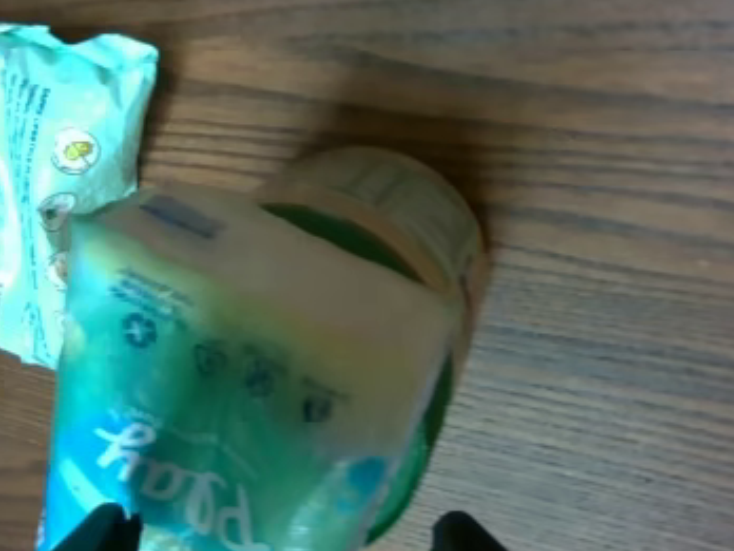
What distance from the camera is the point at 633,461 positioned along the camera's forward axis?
0.20 m

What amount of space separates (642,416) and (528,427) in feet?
0.10

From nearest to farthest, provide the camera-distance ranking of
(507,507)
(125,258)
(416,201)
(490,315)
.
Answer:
(125,258)
(416,201)
(490,315)
(507,507)

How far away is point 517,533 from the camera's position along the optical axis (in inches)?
8.58

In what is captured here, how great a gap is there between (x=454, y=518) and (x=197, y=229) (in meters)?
0.05

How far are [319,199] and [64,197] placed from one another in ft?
0.29

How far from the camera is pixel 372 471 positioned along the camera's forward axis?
8.8 centimetres

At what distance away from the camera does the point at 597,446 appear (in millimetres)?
199

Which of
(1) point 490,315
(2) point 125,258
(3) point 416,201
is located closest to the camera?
(2) point 125,258

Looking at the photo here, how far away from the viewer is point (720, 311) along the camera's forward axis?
0.18 m

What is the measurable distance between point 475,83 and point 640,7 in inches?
1.51

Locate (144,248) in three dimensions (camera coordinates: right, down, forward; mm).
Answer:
(-29, -4, 88)

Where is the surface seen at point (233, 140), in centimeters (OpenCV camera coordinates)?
(-3.9, -3.9, 19.4)

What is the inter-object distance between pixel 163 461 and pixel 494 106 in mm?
120

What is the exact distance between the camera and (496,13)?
16.5 cm

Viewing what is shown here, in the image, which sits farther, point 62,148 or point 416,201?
point 62,148

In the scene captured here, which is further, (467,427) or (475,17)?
(467,427)

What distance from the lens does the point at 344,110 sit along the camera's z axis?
0.18 m

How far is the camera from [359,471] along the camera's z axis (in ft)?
0.29

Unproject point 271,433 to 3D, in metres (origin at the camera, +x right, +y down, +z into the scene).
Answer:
(-0.012, 0.020, 0.086)

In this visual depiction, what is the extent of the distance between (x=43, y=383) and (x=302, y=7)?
0.568 ft

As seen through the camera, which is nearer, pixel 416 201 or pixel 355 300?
pixel 355 300

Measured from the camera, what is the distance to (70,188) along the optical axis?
17.7cm
